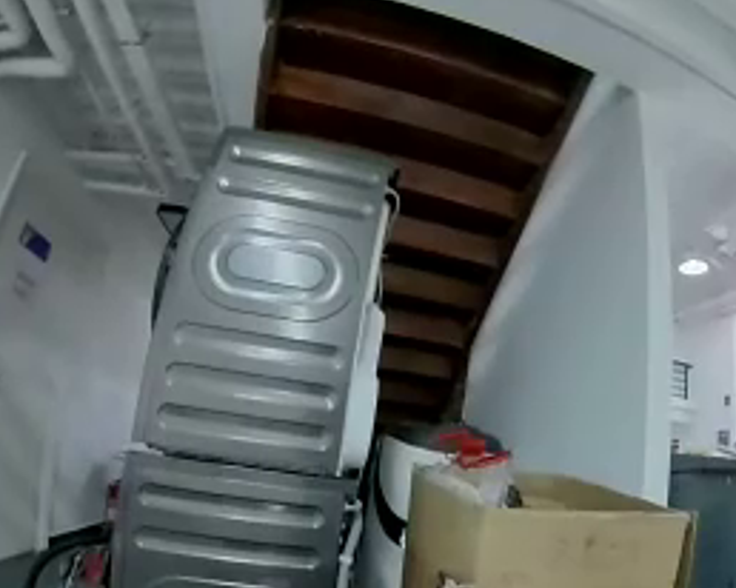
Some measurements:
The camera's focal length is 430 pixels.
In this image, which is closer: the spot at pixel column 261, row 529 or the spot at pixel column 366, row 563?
the spot at pixel column 261, row 529
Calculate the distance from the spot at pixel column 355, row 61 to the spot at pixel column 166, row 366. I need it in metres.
about 1.40 metres
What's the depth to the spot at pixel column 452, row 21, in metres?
about 1.62 metres
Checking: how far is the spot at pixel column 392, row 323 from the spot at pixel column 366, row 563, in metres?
about 1.31 metres
